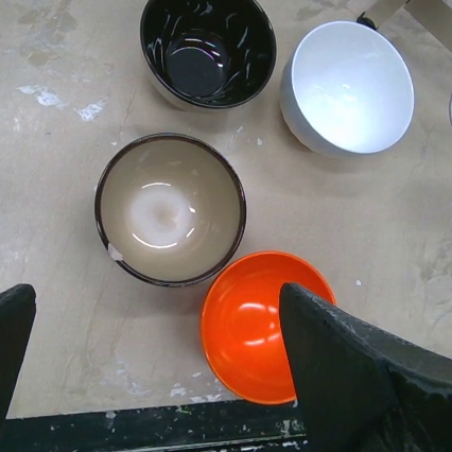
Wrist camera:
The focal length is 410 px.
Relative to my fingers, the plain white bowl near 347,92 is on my right.
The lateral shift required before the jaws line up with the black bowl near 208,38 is 36 mm right.
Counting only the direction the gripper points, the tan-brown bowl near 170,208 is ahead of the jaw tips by 162 mm.
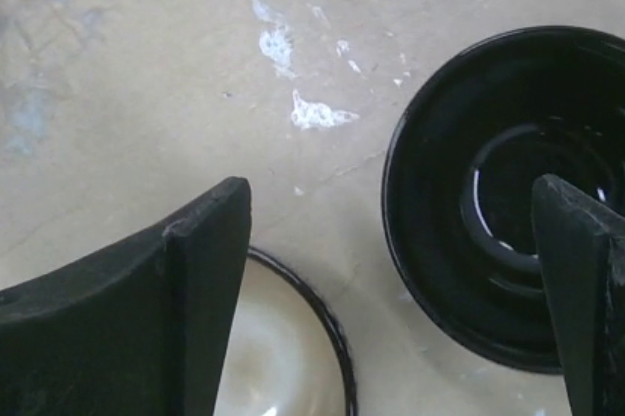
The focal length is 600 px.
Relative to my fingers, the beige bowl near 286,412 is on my left.
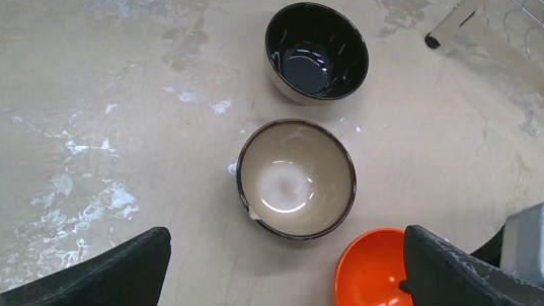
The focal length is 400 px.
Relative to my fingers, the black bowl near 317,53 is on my right.
